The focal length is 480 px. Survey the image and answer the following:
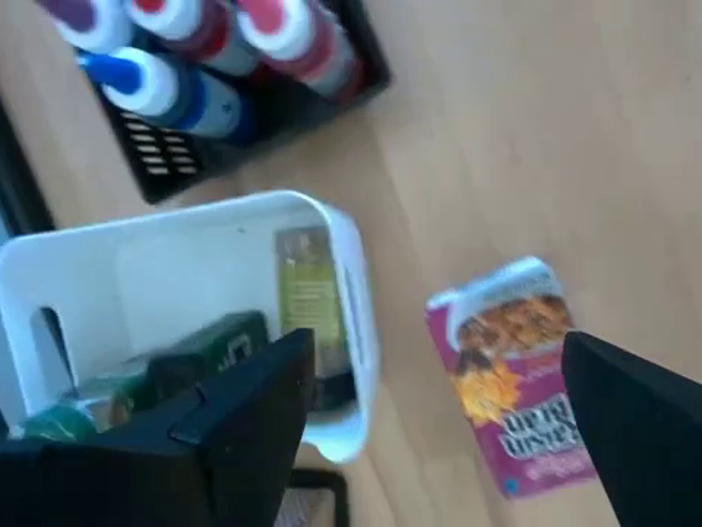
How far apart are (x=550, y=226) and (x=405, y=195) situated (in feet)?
0.294

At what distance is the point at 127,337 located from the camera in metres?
0.353

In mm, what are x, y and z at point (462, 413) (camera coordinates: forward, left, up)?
(302, -73, -98)

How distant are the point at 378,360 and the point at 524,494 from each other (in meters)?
0.114

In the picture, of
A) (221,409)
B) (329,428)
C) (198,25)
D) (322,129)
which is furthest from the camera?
(322,129)

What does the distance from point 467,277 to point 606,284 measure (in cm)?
8.3

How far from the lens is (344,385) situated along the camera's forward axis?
280 millimetres

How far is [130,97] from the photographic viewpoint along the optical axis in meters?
0.223

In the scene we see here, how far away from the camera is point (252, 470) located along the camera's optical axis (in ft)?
0.244

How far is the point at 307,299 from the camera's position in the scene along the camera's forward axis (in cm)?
28.9

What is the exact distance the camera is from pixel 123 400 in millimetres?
263

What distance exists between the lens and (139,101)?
0.735ft

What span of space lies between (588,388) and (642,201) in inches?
8.61

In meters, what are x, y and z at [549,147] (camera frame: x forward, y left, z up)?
(0.269, -0.117, 0.069)

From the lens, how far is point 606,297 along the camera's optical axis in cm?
27.1

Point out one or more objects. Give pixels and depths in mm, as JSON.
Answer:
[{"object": "white bin", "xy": [185, 278], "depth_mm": 338}]

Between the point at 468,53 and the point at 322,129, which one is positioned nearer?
the point at 468,53

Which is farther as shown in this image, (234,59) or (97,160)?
(97,160)
